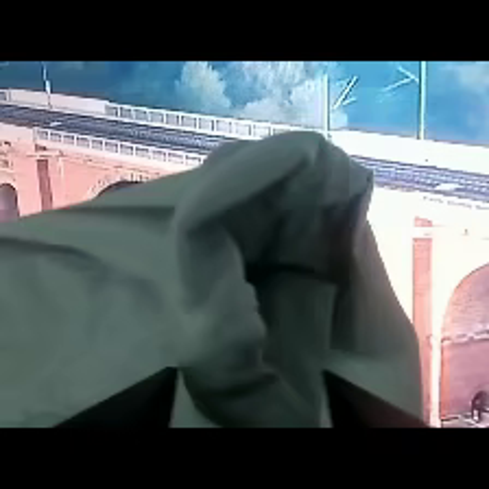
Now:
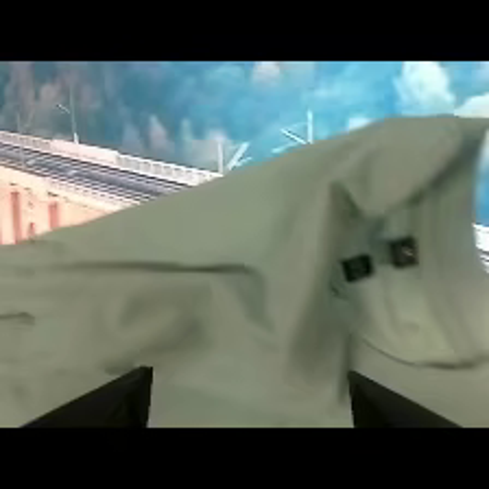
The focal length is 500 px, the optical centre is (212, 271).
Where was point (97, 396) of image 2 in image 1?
on the gripper
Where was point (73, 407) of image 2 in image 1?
on the gripper
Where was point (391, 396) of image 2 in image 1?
on the gripper
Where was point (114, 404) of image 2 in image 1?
on the gripper
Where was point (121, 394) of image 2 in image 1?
on the gripper
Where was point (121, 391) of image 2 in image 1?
on the gripper
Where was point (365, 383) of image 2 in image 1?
on the gripper
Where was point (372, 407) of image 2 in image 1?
on the gripper
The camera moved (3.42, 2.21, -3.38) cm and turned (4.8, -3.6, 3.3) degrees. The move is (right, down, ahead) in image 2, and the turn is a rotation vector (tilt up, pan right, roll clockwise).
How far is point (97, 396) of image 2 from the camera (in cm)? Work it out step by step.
In image 1: it moves with the camera, so can't triangulate
Depth ≈ 13.1 cm
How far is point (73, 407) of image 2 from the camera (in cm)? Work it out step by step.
In image 1: it moves with the camera, so can't triangulate
Depth ≈ 12.2 cm
